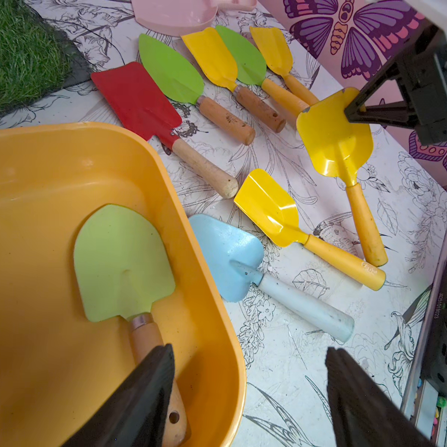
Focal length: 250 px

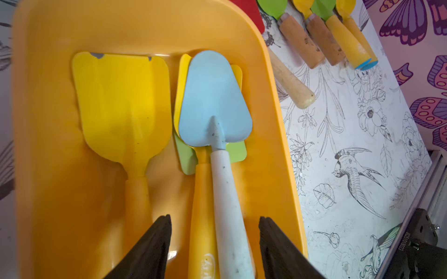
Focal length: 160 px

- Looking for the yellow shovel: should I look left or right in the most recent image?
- Left
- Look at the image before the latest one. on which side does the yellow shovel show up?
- Right
